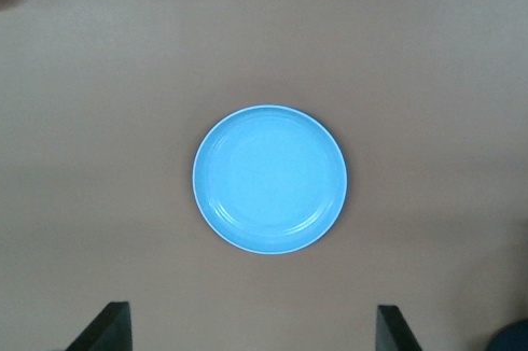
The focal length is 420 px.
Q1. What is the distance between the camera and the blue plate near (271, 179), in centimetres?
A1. 55.6

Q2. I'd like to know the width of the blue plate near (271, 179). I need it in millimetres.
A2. 202

